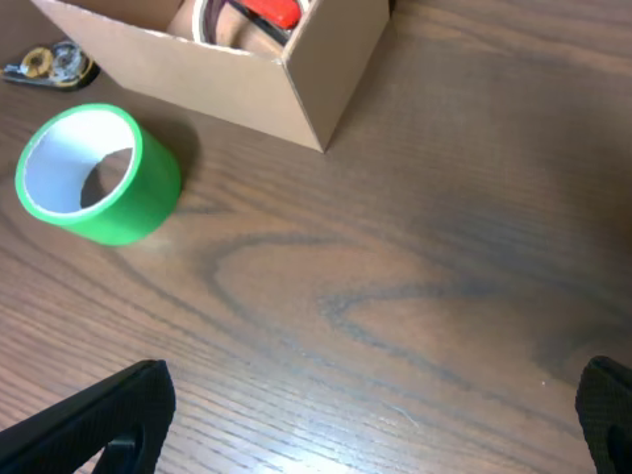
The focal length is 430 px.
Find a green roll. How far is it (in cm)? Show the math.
Location: (94, 131)
Opposite edges: (41, 128), (152, 231)
Apparent size = √((152 - 41)² + (231 - 128)²) = 151 px
Physical size ≈ 9.8 cm
Depth = focal length × physical size / apparent size = 430 × 9.8 / 151 = 27.9 cm
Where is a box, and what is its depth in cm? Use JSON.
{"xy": [281, 94], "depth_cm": 25.6}
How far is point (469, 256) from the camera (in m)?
0.28
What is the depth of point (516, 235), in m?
0.28
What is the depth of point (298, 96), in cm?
25.2
